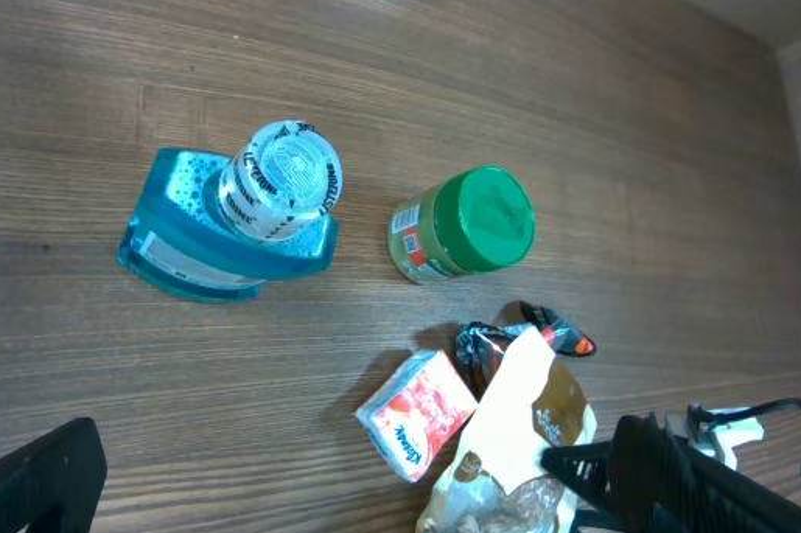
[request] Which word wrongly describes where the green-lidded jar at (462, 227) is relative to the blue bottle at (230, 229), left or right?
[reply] left
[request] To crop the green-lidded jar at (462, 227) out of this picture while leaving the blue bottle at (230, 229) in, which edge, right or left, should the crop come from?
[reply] right
